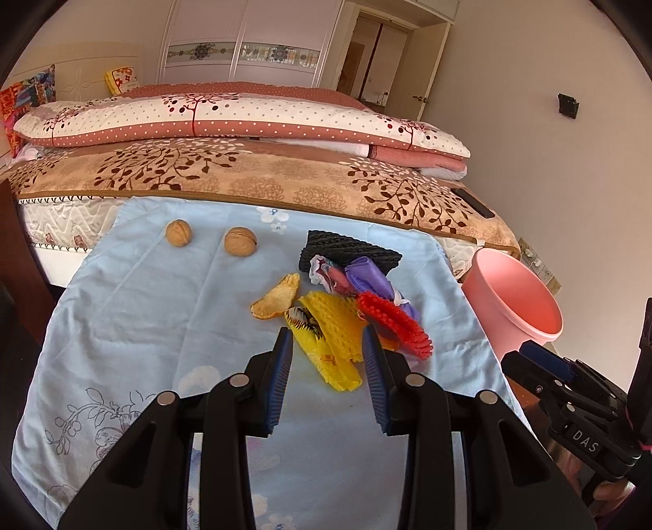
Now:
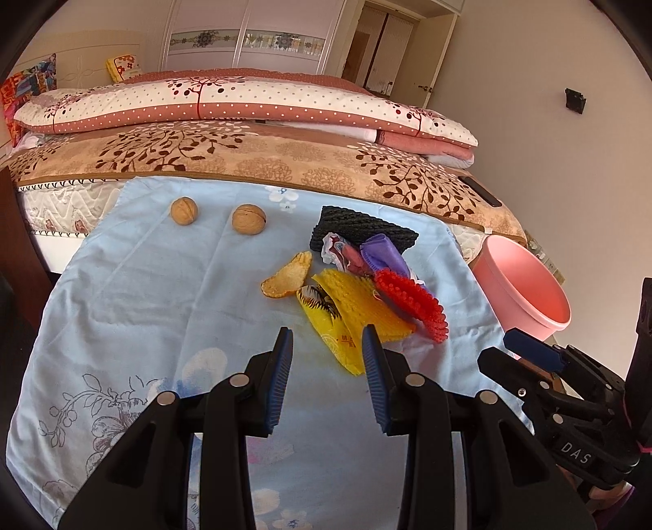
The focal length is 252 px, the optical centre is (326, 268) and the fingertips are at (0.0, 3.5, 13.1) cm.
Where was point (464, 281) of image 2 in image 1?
[452, 297]
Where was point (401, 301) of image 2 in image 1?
[382, 323]
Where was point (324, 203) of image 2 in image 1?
[312, 224]
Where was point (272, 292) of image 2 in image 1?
[261, 314]
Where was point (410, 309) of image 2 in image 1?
[390, 330]
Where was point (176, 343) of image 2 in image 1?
[173, 360]
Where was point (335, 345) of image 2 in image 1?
[320, 363]
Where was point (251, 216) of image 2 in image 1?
[242, 239]
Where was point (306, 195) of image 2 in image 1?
[297, 215]
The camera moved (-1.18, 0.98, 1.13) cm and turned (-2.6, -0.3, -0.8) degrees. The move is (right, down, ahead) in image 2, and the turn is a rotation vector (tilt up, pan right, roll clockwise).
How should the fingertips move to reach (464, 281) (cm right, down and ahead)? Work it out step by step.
Match in image 1: (452, 297)
Lens distortion: too large to triangulate
Estimated depth ≈ 30.3 cm
Right of the camera ≈ 18.6 cm
Down from the camera ≈ 1.7 cm
From the fingertips = (right, down, depth) − fingertips = (18.6, 1.7, 30.3) − (0.0, 3.5, 13.1) = (18.6, -1.8, 17.2) cm
Between the fingers? no
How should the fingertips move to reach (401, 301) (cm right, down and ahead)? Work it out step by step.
Match in image 1: (382, 323)
Lens distortion: small
Corrected for the turn = (382, 323) rotated by (2.6, 0.3, 0.8) degrees = (382, 312)
Shift in x = 382 − 401 = -19 px
Pixels from centre = 382 − 326 = 56 px
Depth = (focal length × move right − pixels from centre × move ahead) ÷ shift = (252 × (-1.18) − 56 × 1.13) ÷ (-19) = (-297.36 − 63.28) ÷ (-19) = -360.64 ÷ (-19) = 19.0 cm
Right of the camera ≈ 5.9 cm
Down from the camera ≈ 2.6 cm
From the fingertips = (right, down, depth) − fingertips = (5.9, 2.6, 19.0) − (0.0, 3.5, 13.1) = (5.9, -0.9, 5.9) cm
Between the fingers? no
